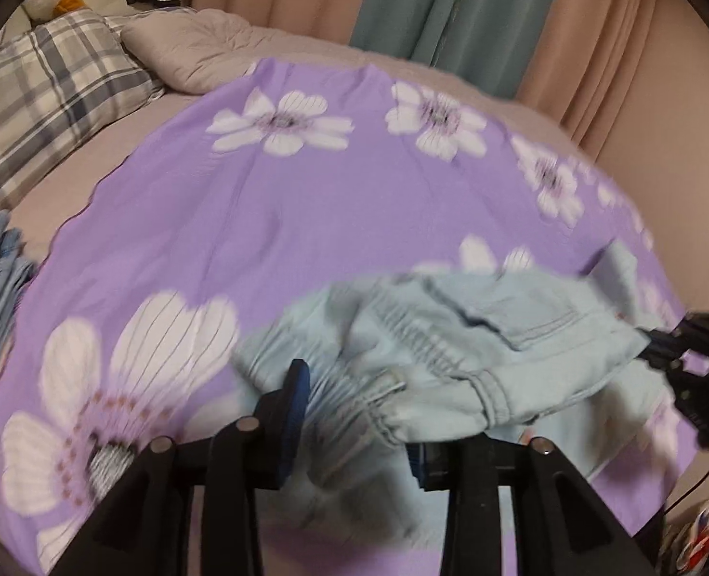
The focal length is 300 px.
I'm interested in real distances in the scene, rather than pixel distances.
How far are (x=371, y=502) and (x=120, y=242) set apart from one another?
10.85 inches

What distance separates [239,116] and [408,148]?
299mm

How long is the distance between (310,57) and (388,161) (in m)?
0.479

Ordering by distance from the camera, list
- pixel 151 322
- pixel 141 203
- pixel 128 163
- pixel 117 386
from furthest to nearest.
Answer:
pixel 128 163
pixel 141 203
pixel 151 322
pixel 117 386

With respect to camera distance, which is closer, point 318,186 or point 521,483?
point 521,483

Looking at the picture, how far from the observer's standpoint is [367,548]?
0.108 m

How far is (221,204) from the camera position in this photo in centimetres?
26.0

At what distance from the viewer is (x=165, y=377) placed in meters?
0.145

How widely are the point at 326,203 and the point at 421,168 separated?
0.676 ft

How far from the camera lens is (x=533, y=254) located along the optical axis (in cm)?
34.4

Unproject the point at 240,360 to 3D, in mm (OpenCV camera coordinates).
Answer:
(-65, 41, 156)

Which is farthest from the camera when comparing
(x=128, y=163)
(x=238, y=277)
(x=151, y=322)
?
(x=128, y=163)

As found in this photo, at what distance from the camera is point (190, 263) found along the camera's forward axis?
205 mm

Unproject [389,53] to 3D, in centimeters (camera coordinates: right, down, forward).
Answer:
(15.2, -103.0, 98.7)

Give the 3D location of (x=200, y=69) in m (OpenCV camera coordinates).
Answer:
(-0.335, -0.480, 0.443)

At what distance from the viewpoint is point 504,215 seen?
393mm

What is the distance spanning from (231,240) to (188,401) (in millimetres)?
139

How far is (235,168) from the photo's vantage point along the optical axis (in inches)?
12.15

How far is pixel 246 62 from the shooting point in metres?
0.465

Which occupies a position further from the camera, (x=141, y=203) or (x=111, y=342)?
(x=141, y=203)

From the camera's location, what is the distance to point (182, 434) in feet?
0.418

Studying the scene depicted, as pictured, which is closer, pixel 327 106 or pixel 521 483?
pixel 521 483

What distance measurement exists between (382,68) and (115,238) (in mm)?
948
